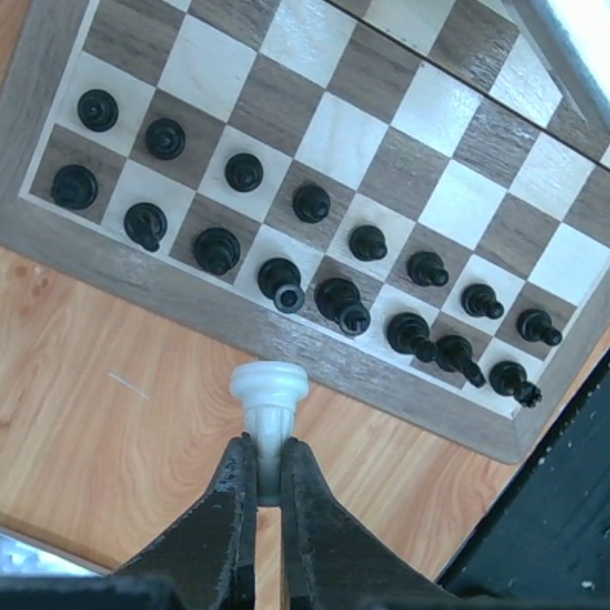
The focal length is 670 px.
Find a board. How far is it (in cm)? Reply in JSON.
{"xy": [281, 82], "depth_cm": 26.7}
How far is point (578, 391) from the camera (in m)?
0.365
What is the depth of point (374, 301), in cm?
30.4
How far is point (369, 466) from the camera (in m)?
0.362
